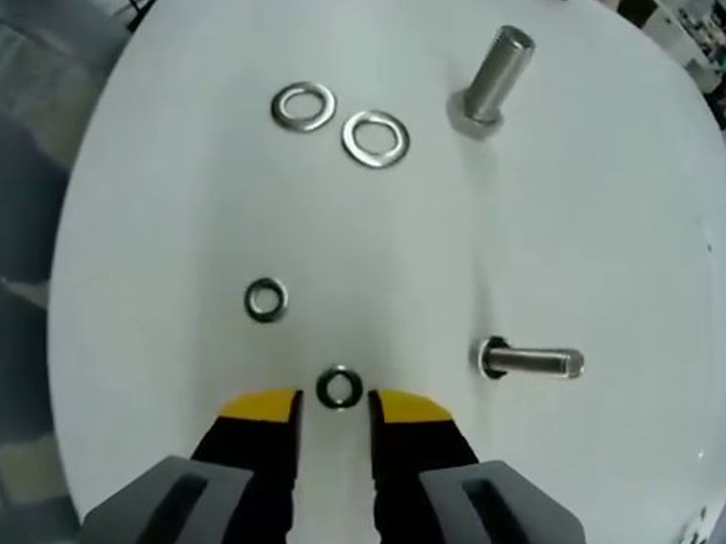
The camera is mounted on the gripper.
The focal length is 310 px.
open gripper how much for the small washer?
19 millimetres
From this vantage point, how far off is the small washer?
121 millimetres
